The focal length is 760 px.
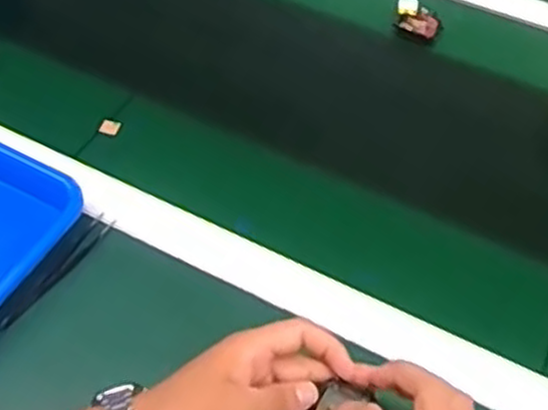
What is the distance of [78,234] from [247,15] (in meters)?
0.327

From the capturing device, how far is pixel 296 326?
47.3 cm

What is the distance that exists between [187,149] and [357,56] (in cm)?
23.2

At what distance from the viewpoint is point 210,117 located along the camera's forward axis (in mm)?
830

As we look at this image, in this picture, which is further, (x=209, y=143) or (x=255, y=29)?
(x=255, y=29)

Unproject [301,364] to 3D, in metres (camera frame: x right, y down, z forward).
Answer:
(0.017, 0.097, 0.476)

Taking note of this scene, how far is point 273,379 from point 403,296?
5.69 inches

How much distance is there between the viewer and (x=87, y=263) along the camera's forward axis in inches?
22.94

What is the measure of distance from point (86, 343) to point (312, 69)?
0.383m

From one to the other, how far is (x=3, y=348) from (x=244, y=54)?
1.321 feet

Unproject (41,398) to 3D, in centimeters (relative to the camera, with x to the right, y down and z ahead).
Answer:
(-17.0, 14.1, 56.2)

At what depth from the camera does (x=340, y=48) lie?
2.608 feet

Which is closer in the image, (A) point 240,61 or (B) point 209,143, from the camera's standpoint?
(B) point 209,143

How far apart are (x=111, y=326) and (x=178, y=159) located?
6.29 inches

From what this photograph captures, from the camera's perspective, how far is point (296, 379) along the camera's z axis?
0.476m

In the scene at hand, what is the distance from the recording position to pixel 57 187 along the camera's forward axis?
1.892 feet

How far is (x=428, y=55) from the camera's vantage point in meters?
0.792

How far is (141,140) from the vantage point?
2.201 feet

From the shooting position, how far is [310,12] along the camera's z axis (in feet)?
2.573

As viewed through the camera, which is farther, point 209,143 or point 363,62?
point 363,62

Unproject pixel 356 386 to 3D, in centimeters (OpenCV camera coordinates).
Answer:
(5.0, 11.0, 47.5)
